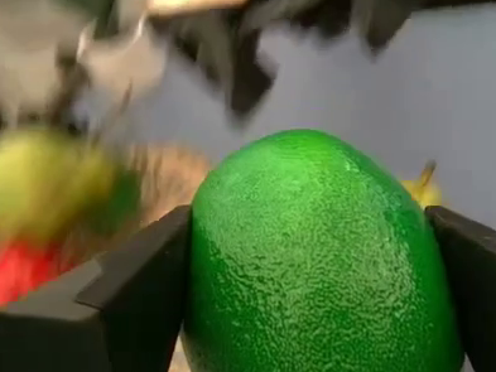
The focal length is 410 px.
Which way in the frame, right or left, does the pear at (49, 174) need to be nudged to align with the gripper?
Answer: Right.
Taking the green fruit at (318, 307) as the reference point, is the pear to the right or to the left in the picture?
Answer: Left.
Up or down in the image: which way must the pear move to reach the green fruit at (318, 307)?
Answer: Down.
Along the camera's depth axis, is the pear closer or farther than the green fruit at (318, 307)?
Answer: Farther.
